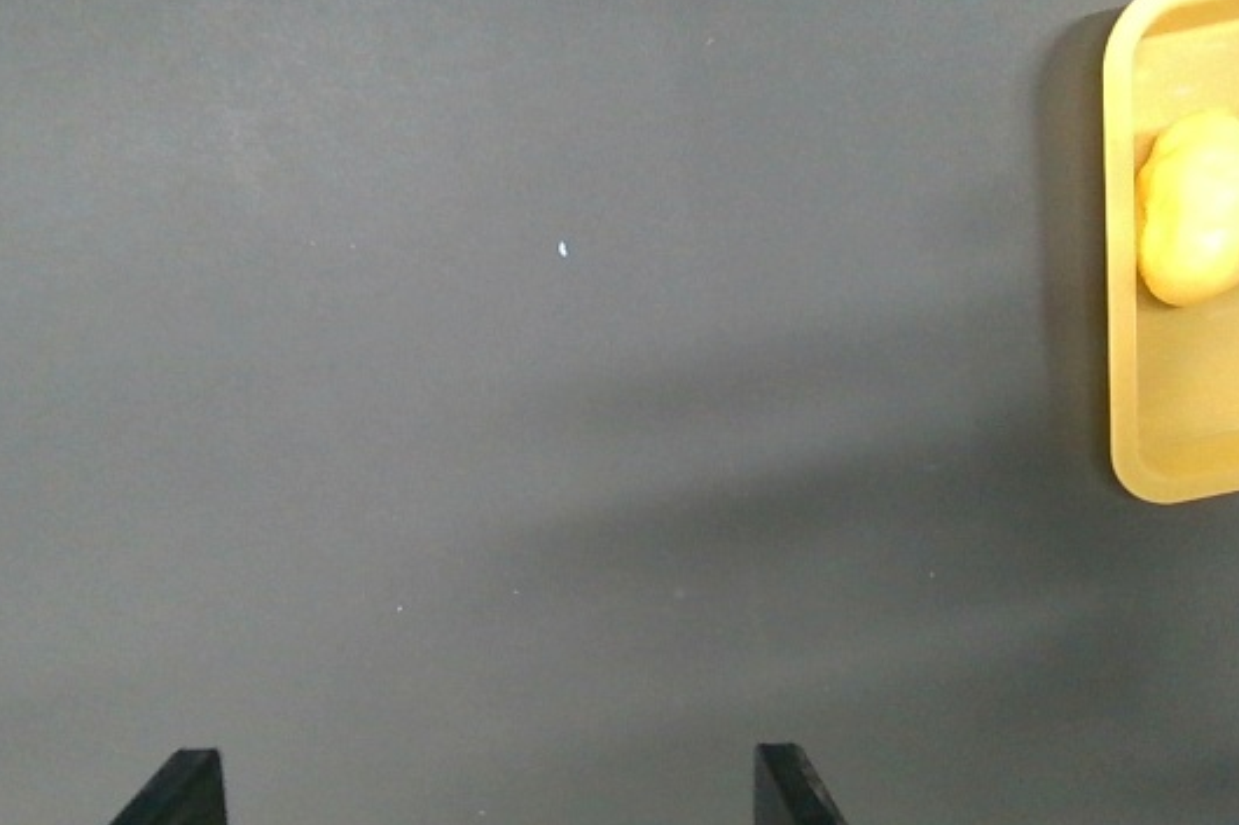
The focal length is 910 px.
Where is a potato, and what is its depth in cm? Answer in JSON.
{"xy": [1209, 204], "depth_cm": 42.6}
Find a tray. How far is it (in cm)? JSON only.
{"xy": [1174, 431], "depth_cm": 50.3}
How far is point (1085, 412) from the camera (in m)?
0.504
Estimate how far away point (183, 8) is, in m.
0.430
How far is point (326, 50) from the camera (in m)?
0.438
